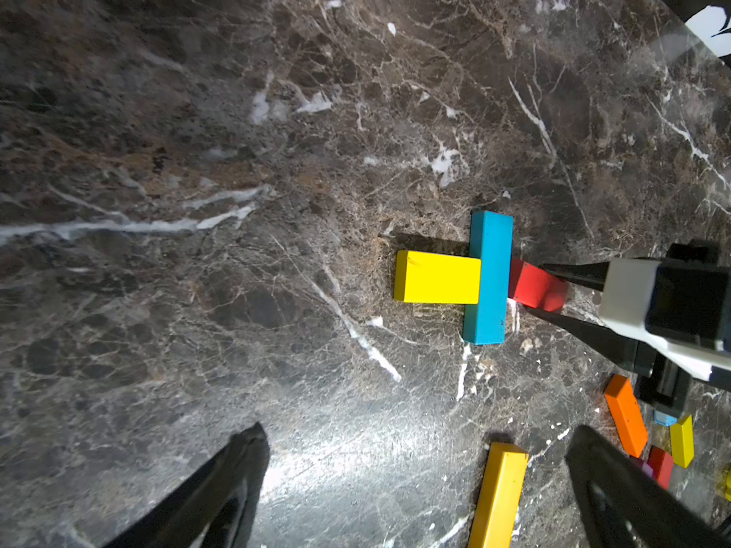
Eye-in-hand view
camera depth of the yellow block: 19.8 centimeters
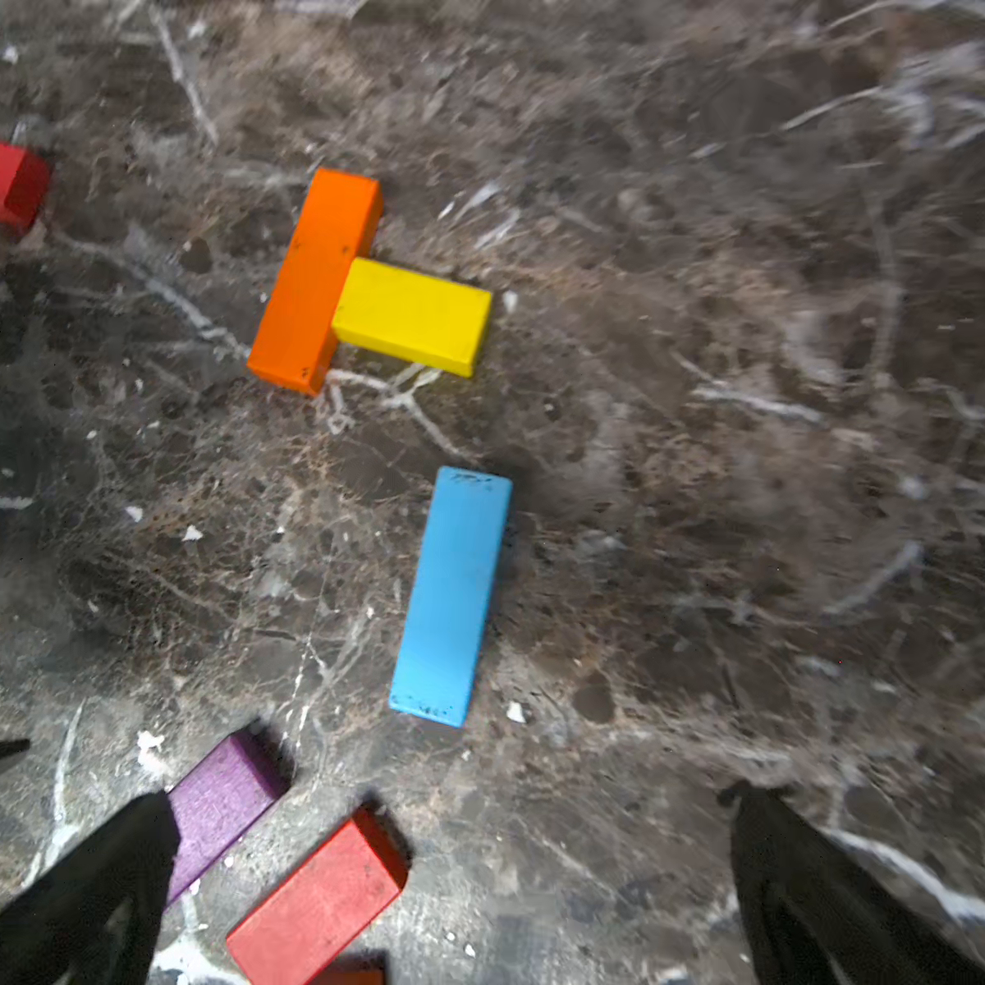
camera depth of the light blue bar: 20.5 centimeters
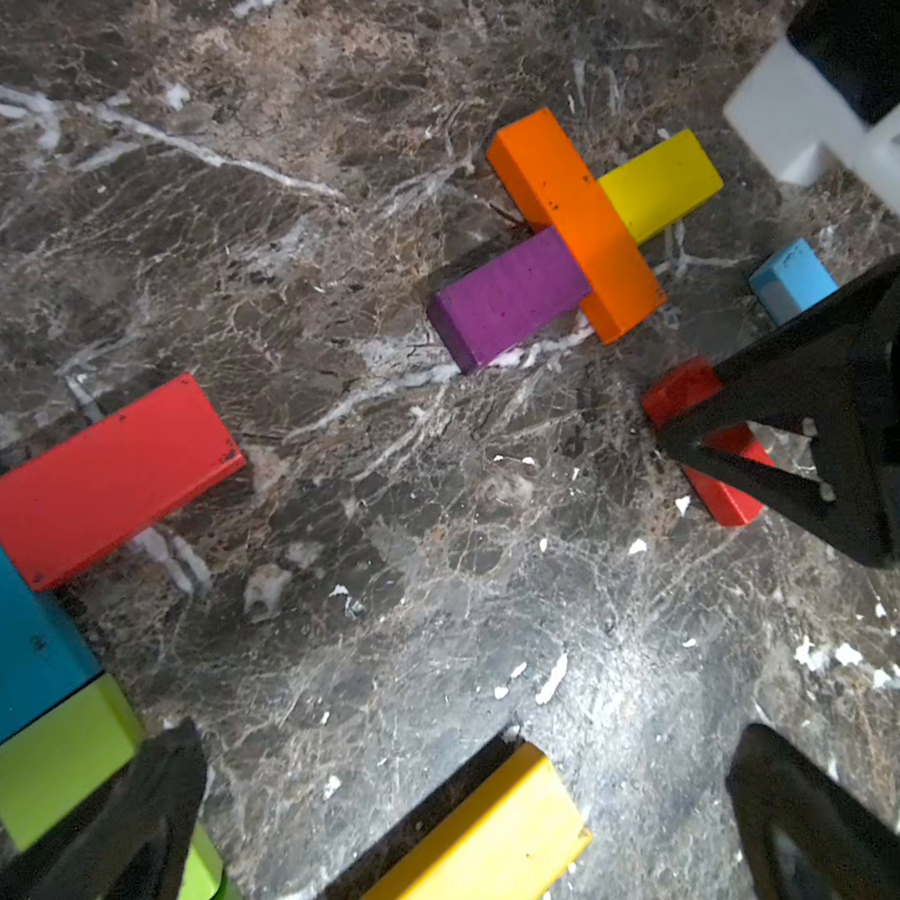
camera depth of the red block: 14.8 centimeters
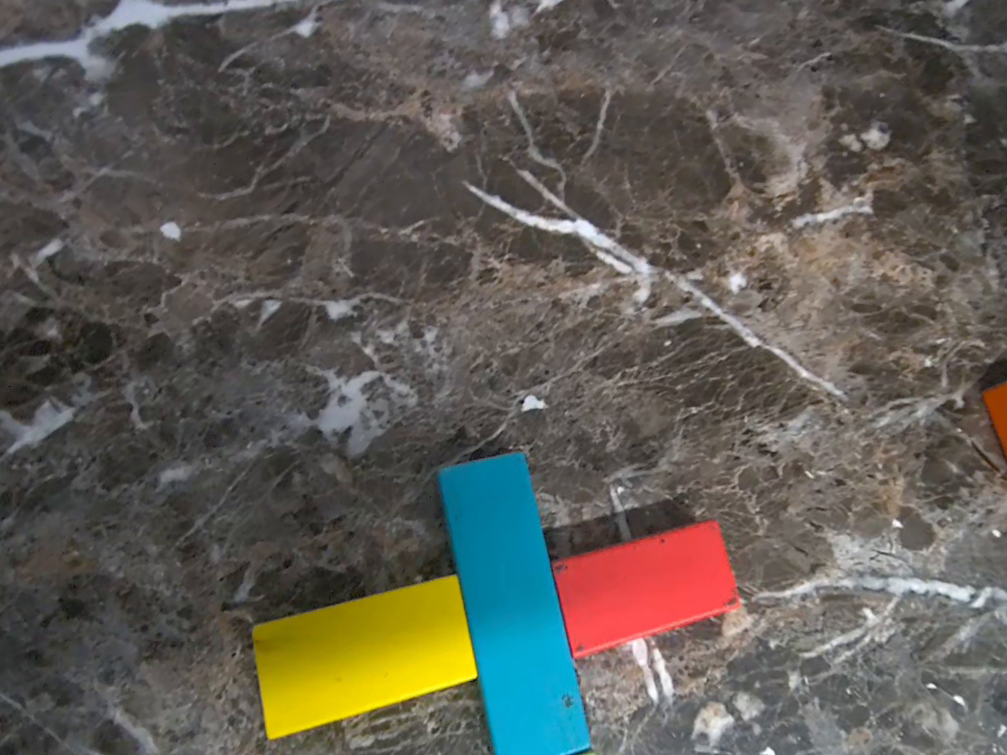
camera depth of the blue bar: 19.0 centimeters
